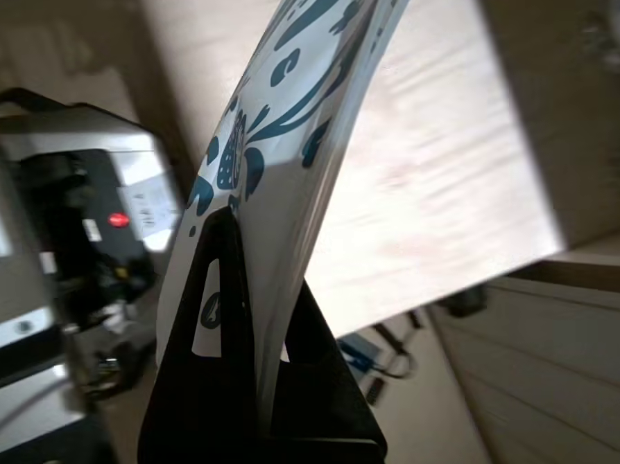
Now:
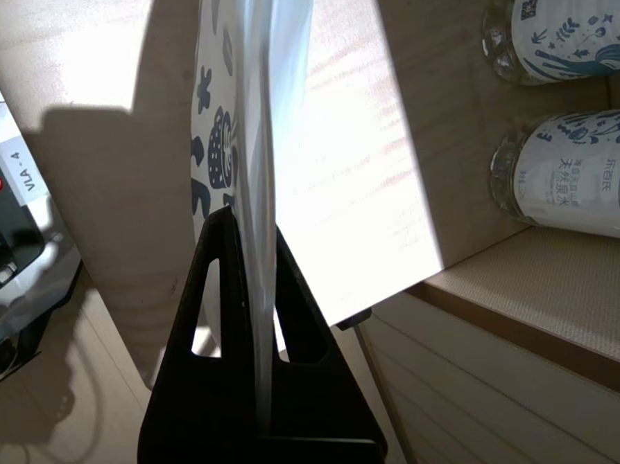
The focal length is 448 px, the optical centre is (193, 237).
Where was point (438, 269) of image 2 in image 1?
[559, 247]
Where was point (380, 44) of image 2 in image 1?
[483, 44]
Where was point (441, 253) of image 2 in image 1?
[559, 232]
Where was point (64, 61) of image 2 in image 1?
[228, 58]
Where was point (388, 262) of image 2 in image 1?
[503, 237]
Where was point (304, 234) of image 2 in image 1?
[420, 204]
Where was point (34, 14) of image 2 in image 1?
[209, 26]
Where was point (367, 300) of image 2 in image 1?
[484, 272]
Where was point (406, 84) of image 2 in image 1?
[511, 77]
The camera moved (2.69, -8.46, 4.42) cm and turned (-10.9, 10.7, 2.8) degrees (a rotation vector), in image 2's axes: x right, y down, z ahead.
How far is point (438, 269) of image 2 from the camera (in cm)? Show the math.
In image 1: (559, 247)
Lens distortion: too large to triangulate
Depth by eye ≈ 28.9 cm
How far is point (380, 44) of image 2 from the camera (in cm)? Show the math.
In image 1: (483, 44)
Lens distortion: too large to triangulate
Depth by eye ≈ 25.2 cm
